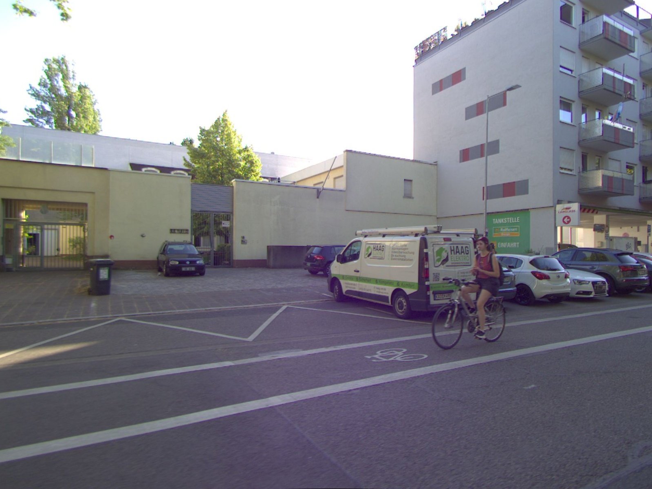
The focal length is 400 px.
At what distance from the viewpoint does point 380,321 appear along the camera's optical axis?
29.0 feet

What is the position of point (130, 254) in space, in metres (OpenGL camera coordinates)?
(-10.08, -0.48, -20.94)

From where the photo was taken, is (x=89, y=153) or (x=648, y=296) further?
(x=89, y=153)

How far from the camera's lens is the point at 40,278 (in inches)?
651

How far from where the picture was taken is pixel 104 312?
9.99 meters

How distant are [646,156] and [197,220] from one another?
3449 centimetres

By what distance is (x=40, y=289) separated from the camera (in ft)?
44.1

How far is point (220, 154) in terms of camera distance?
1371 inches

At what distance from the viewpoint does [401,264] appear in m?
9.44

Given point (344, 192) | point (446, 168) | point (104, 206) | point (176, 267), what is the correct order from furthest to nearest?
point (446, 168) > point (344, 192) > point (104, 206) > point (176, 267)

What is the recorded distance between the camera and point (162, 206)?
71.3ft

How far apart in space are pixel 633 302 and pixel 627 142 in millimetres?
21305

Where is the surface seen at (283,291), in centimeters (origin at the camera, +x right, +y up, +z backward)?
(-139, -151, -1324)

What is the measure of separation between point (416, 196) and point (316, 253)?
561 inches

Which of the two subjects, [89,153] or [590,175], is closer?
[590,175]

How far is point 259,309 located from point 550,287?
8326mm

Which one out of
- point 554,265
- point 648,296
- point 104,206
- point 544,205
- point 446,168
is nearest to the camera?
point 554,265

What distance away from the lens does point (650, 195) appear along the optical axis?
2775 centimetres

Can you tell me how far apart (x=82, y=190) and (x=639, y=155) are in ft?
116

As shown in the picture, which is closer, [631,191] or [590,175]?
[590,175]

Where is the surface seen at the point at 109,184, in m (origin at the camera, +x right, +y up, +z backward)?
(-10.93, 2.90, -20.52)

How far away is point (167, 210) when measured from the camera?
2189 cm

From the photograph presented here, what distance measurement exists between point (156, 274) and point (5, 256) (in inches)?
293
